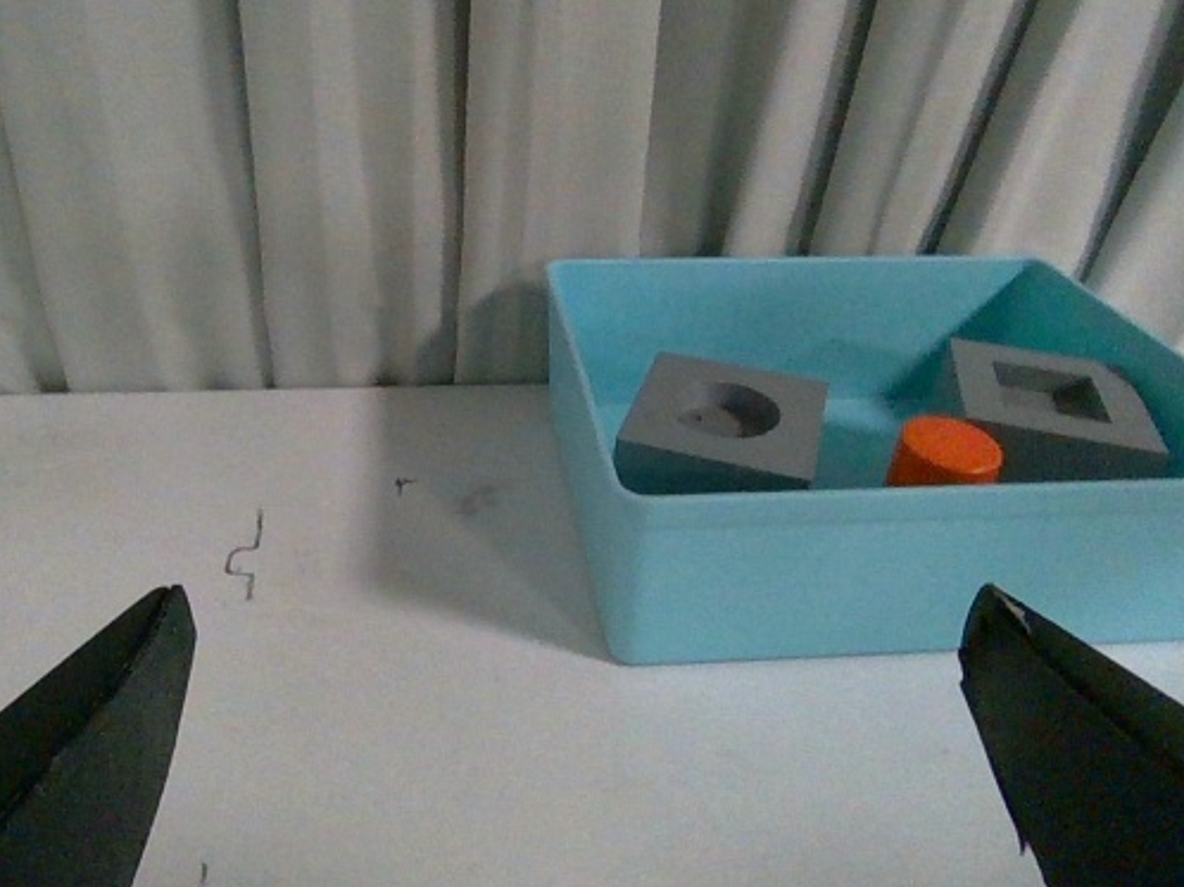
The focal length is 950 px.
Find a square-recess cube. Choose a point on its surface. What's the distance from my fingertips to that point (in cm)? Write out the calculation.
Where the fingertips would meet: at (556, 596), depth ~ 10.2 cm
Square-recess cube: at (714, 429), depth ~ 46.7 cm
Ahead = object depth - fingertip depth = 46.7 - 10.2 = 36.5 cm
Right of the fingertips ~ 11.0 cm
Down from the fingertips ~ -0.5 cm
Straight-line distance = sqrt(ahead**2 + right**2 + down**2) = sqrt(36.5**2 + 11.0**2 + (-0.5)**2) = 38.1 cm
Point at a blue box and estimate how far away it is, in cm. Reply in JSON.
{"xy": [840, 567], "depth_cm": 39.7}
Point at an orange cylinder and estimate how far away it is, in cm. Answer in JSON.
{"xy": [940, 453], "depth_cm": 42.7}
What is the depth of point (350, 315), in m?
0.607
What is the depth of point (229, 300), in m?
0.600
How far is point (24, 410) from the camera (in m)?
0.612
